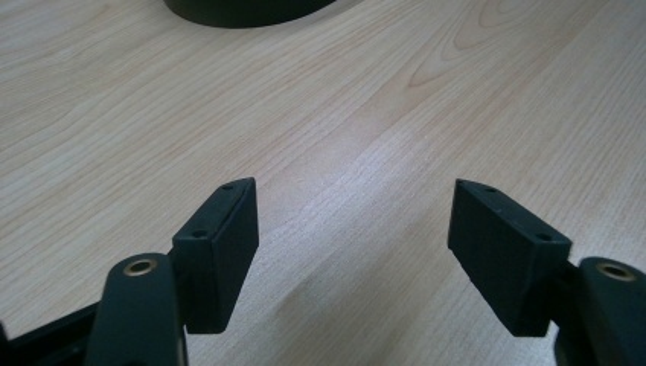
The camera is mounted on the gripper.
Checking: how far is the point at column 311, row 224 from my camera right now?
1. 95.9 centimetres
2. 50.1 centimetres
3. 13.7 centimetres
4. 26.2 centimetres
3
Which one is less deep in the scene, the point at column 226, row 48 or the point at column 92, row 159?
1. the point at column 226, row 48
2. the point at column 92, row 159
2
Tell me whether the point at column 389, row 110 is closer to the camera than the point at column 275, row 241.
1. No
2. Yes
1
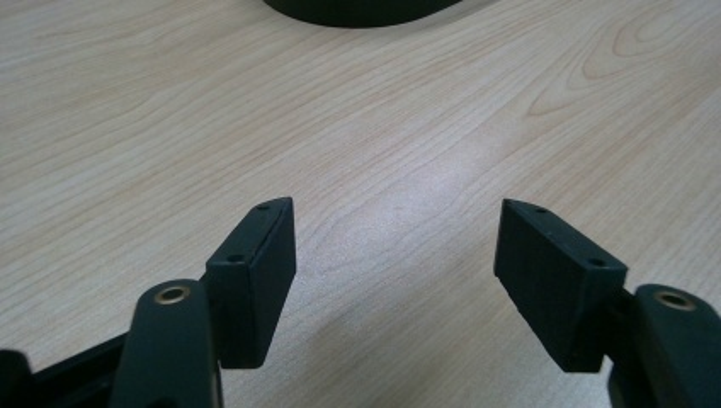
Checking: how far is the point at column 393, row 46 from my camera right now?
1. 35.5 centimetres
2. 12.2 centimetres
3. 60.7 centimetres
4. 20.8 centimetres
4
Which one is less deep in the scene, the point at column 141, row 62 or the point at column 587, row 153?
1. the point at column 141, row 62
2. the point at column 587, row 153
2
Tell me whether the point at column 84, row 73 is closer to the camera than the point at column 296, row 192.
1. No
2. Yes
1
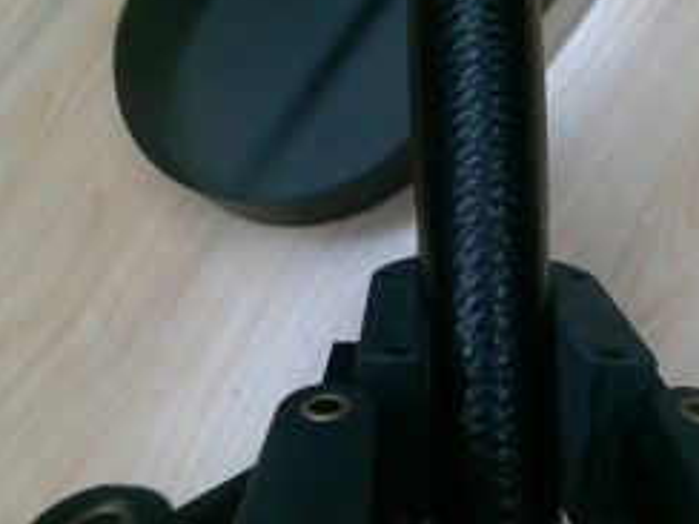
Checking: how far is the point at column 580, row 508 from my camera right now?
1. 16.9 centimetres
2. 36.5 centimetres
3. 7.8 centimetres
3
Which one is less deep in the scene, the point at column 508, row 302 or the point at column 104, row 413?
1. the point at column 104, row 413
2. the point at column 508, row 302
2
Tell me whether the point at column 199, row 491 is closer to the camera than the point at column 502, row 511.
1. No
2. Yes
1
